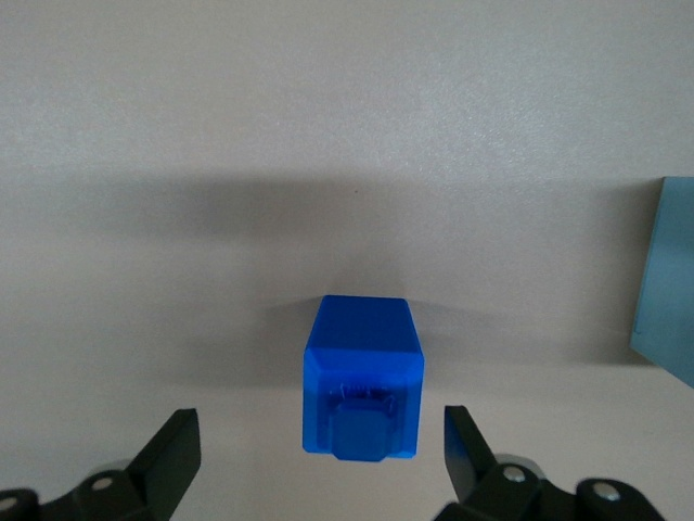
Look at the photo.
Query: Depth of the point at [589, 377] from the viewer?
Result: Estimated at 230mm.
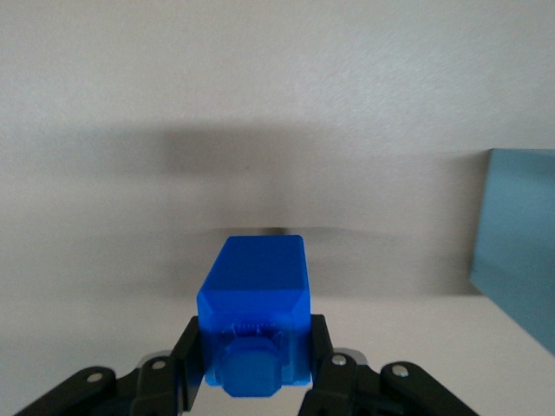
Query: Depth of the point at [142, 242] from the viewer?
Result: Estimated at 226mm.
